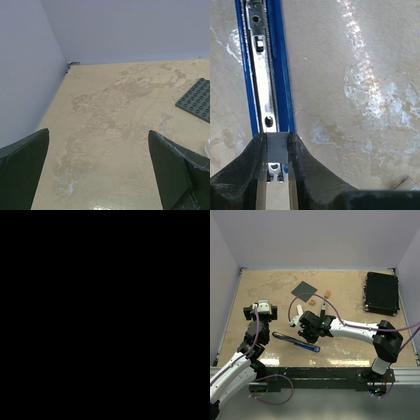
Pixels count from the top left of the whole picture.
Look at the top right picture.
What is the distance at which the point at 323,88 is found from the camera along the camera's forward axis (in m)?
0.209

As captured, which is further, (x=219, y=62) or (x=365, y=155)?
(x=365, y=155)

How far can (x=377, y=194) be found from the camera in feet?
0.113

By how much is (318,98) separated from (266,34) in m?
0.068

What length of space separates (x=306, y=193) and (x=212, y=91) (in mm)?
166

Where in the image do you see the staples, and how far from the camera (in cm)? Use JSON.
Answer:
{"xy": [277, 145], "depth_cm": 13.8}

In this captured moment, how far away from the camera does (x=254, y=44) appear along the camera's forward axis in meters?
0.170

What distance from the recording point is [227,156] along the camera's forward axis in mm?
226

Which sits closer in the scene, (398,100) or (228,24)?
(228,24)

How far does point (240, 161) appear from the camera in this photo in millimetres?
96

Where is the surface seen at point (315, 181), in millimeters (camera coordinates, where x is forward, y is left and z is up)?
(79, 0, -23)

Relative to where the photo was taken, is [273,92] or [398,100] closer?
[273,92]

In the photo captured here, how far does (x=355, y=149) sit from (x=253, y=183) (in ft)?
0.536

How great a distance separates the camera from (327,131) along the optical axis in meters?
0.223

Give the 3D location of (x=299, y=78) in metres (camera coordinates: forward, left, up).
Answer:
(0.205, 0.013, 0.020)

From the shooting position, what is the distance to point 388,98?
0.707 feet

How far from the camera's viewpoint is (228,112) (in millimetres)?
212
